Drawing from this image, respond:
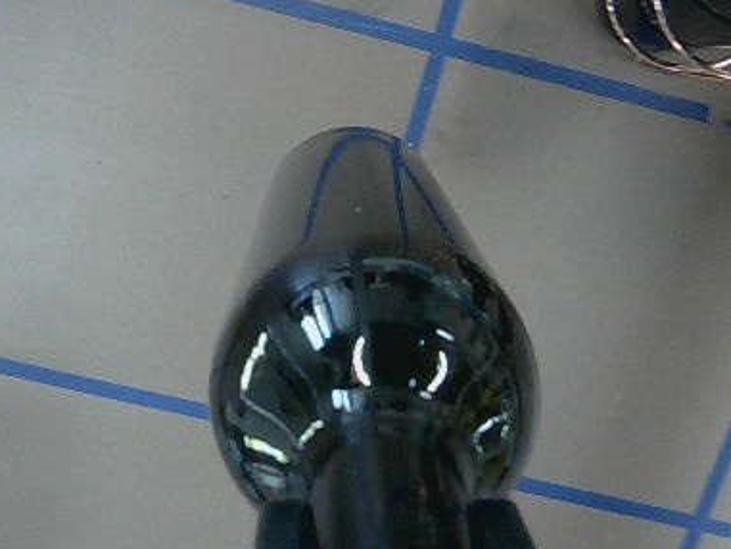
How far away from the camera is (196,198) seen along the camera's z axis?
49.0 centimetres

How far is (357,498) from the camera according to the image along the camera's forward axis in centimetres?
15.0

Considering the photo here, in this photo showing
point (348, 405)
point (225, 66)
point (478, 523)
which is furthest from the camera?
point (225, 66)

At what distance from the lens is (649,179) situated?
1.638ft

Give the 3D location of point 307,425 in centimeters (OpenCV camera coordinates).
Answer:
(-1.1, 3.0, 17.6)

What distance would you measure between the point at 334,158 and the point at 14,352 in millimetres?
308

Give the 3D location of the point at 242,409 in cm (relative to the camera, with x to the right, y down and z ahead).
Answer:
(-2.6, 2.9, 18.8)

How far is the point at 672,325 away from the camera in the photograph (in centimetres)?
52.5

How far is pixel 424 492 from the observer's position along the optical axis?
152 millimetres

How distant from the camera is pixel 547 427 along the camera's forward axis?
540 millimetres

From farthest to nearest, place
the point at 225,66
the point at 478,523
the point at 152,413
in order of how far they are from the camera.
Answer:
the point at 152,413 > the point at 225,66 > the point at 478,523

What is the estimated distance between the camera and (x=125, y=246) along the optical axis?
49.5 cm

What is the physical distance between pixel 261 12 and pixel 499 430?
334 millimetres

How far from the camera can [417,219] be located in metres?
0.223

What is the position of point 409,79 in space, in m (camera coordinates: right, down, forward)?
(0.024, -0.106, 0.477)

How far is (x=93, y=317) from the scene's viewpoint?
0.507 metres

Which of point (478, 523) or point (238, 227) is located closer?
point (478, 523)

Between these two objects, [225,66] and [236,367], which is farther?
[225,66]

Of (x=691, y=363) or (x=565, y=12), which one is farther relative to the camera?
(x=691, y=363)

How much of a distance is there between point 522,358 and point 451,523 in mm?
59

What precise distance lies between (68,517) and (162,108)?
258 mm

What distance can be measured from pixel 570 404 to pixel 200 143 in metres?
0.265

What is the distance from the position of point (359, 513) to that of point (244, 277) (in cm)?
8.6
